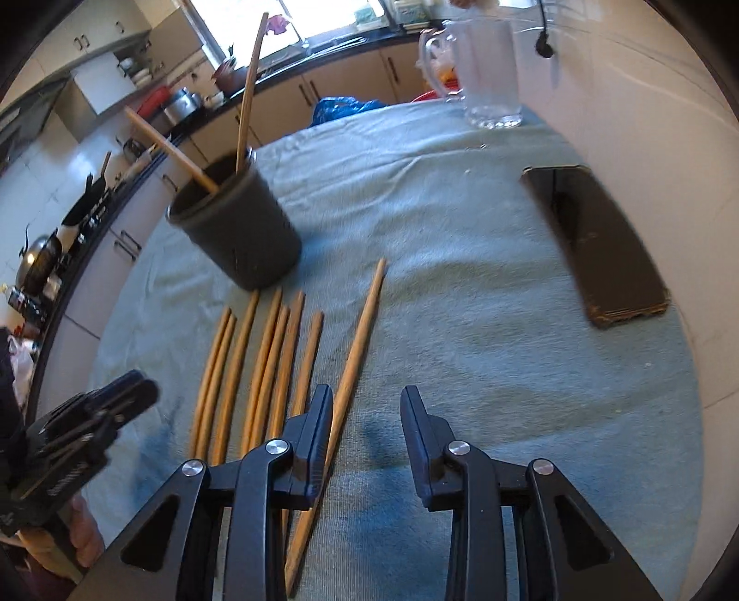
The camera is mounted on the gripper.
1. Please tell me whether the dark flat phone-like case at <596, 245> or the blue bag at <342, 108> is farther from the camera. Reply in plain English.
Of the dark flat phone-like case at <596, 245> and the blue bag at <342, 108>, the more remote from the camera is the blue bag.
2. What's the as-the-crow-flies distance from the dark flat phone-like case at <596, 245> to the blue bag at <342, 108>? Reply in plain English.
The actual distance between the dark flat phone-like case at <596, 245> and the blue bag at <342, 108> is close to 75.9 centimetres.
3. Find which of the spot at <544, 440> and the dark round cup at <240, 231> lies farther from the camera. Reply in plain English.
Given the spot at <544, 440> and the dark round cup at <240, 231>, the farther one from the lens is the dark round cup at <240, 231>.
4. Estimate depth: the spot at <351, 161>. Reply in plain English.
From the lens, the spot at <351, 161> is about 30.6 centimetres away.
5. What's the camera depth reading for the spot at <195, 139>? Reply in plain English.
The spot at <195, 139> appears at a camera distance of 114.3 centimetres.
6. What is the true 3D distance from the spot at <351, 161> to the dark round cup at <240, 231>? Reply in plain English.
The distance of the spot at <351, 161> from the dark round cup at <240, 231> is about 19.1 centimetres.
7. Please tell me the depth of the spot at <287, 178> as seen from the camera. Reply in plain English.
The spot at <287, 178> sits 33.5 centimetres from the camera.
